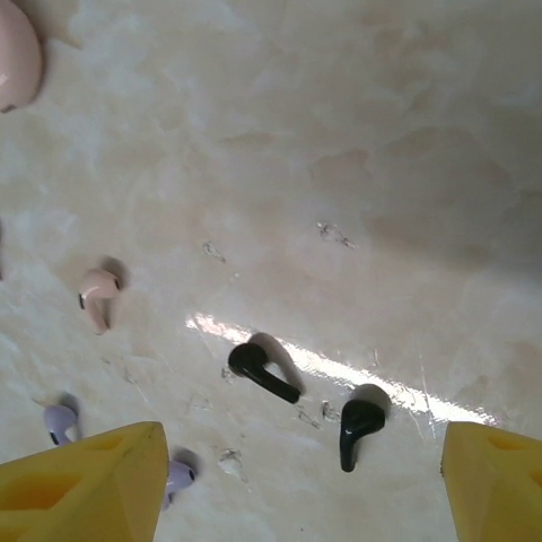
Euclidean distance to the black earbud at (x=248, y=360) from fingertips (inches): 3.3
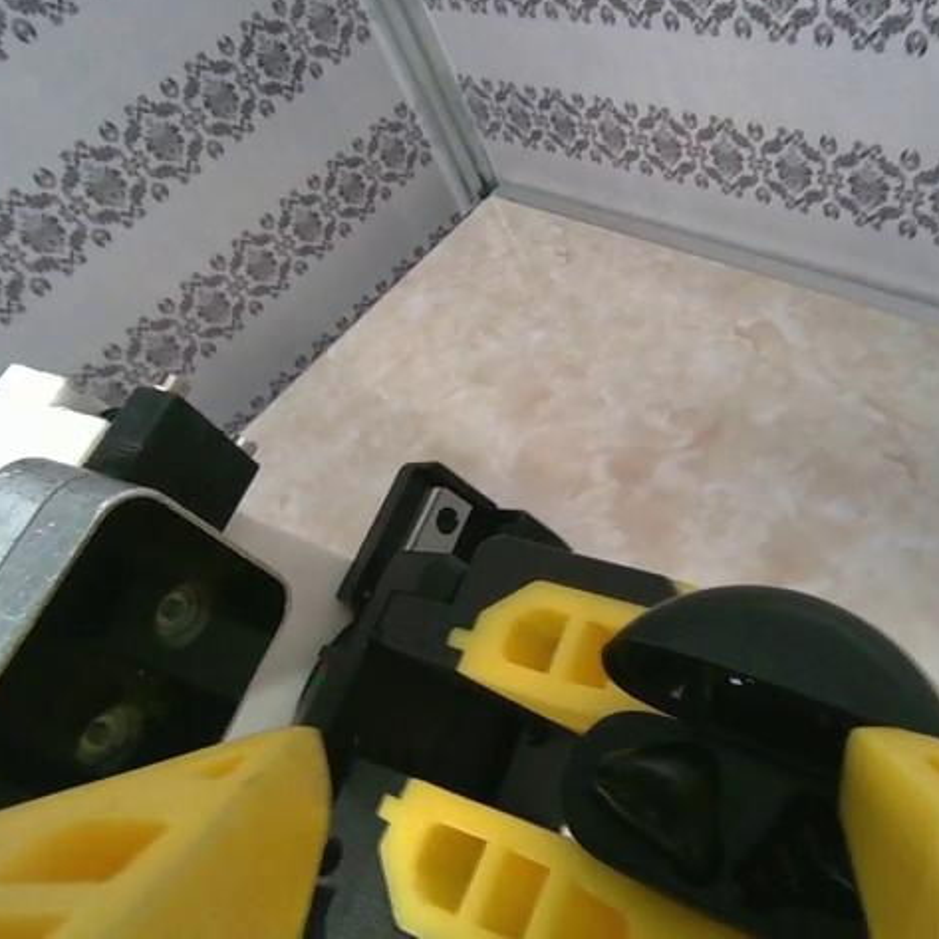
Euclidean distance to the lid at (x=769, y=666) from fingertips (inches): 1.0
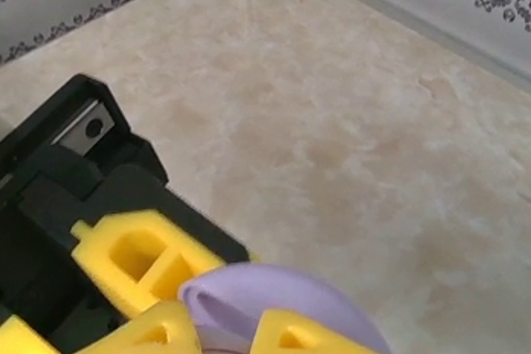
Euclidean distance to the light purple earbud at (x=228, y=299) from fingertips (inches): 0.5
